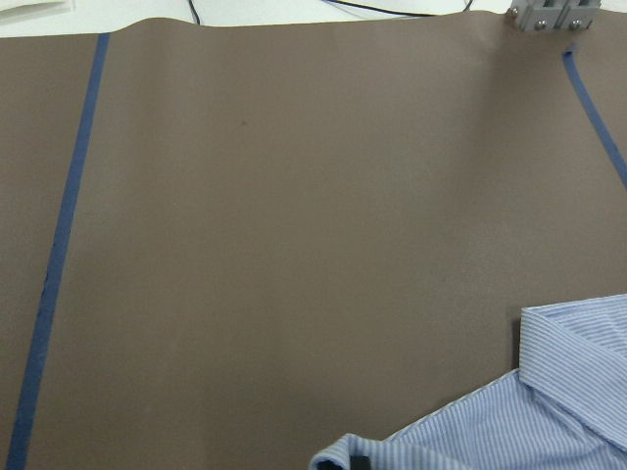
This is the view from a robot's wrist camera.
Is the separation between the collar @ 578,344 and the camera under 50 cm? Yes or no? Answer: yes
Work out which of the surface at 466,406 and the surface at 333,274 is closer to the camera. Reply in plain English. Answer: Of the surface at 466,406 and the surface at 333,274, the lower depth value goes to the surface at 466,406.
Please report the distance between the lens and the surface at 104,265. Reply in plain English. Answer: Relative to the camera, the surface at 104,265 sits at a depth of 28.8 cm.
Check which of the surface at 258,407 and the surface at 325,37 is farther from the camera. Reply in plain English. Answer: Between the surface at 258,407 and the surface at 325,37, the more distant from the lens is the surface at 325,37.
